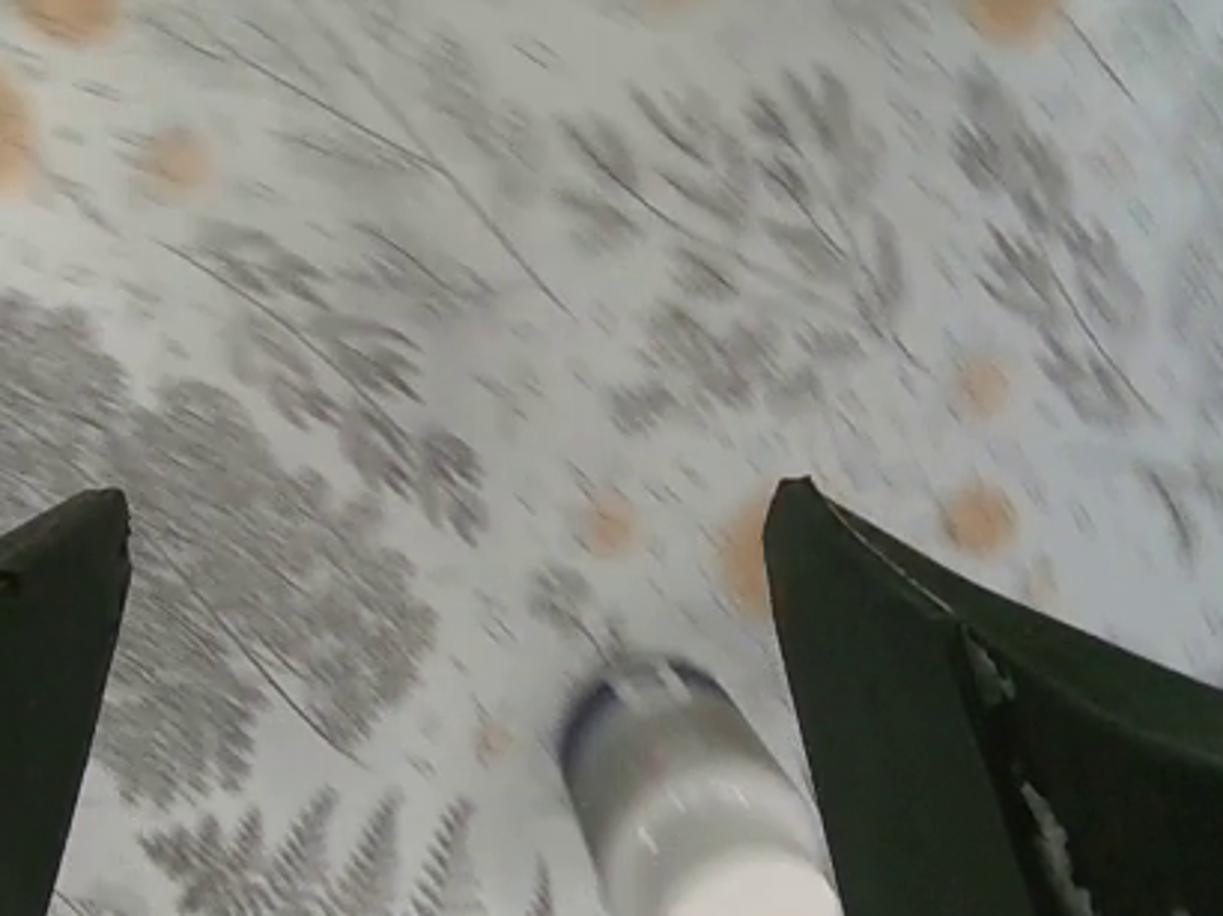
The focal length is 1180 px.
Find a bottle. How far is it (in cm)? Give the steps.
Pixel: (702, 830)
Edges: (612, 915), (788, 778)
Size in pixels = sqrt((788 - 612)^2 + (915 - 778)^2) = 223 px
Actual size ≈ 5.0 cm
Depth = focal length * actual size / size in pixels = 1180 * 5.0 / 223 = 26.5 cm
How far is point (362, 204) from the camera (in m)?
0.29
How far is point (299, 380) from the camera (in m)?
0.30
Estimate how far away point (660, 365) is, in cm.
30.8
